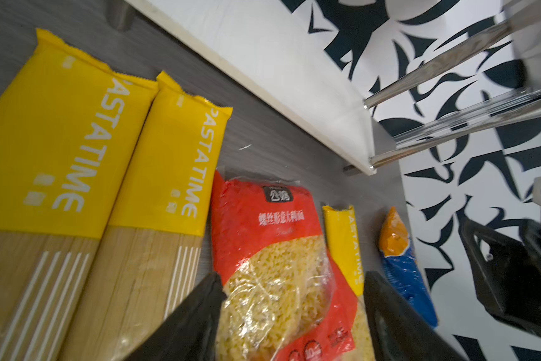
The yellow PASTATIME pack at (163, 199) closer than 7 centimetres to the fingertips?
no
tcp to the red spaghetti pack at (288, 309) along the approach axis, how far
[cm] Roughly is fine. Spell it out.
eight centimetres
Give the vertical distance between the gripper's pointing direction and the red spaghetti pack at (288, 309) in the hand-mounted camera view. [cm] Roughly is fine. Spell it out.
down: sixteen centimetres
